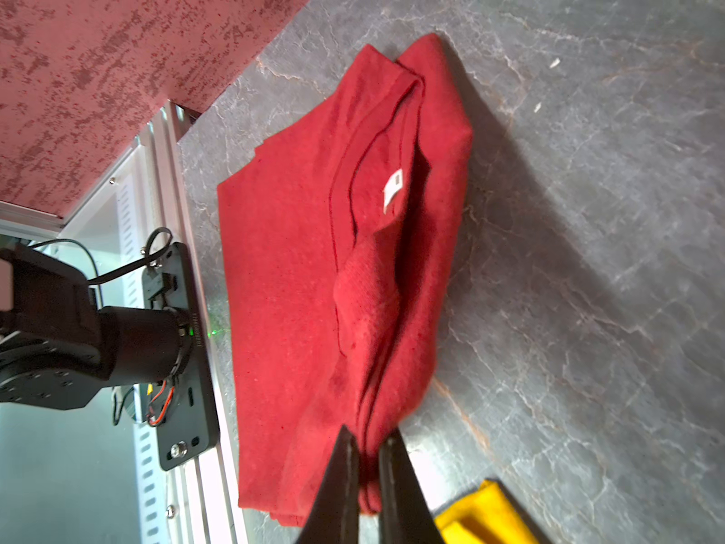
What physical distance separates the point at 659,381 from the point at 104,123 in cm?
61.5

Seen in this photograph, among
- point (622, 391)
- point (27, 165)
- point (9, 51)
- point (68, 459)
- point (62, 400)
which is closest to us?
point (622, 391)

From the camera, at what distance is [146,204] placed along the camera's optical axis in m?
0.396

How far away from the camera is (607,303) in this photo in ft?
0.525

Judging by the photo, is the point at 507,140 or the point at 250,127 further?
the point at 250,127

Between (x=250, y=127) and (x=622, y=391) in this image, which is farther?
(x=250, y=127)

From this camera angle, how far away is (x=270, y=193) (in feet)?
0.923

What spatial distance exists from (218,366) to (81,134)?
38.5 cm

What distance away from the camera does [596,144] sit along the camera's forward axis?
0.174m

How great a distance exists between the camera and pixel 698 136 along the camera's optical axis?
0.154m

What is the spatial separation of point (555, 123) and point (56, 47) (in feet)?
1.645

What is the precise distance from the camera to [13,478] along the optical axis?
42.3 centimetres

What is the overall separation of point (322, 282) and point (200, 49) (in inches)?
14.10

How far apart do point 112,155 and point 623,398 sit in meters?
0.633

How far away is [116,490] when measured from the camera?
0.320 metres

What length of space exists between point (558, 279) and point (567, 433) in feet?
0.247

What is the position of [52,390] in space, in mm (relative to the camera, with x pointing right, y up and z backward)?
(-204, -73, -204)

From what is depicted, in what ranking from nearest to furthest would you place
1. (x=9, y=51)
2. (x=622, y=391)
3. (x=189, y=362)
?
1. (x=622, y=391)
2. (x=189, y=362)
3. (x=9, y=51)

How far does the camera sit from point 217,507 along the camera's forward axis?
0.842ft

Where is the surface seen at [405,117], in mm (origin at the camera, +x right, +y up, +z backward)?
(31, 103, -216)

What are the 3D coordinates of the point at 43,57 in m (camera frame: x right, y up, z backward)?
(-0.354, 0.222, -0.337)

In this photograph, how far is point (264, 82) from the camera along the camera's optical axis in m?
0.327

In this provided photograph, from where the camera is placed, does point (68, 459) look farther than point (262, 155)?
Yes
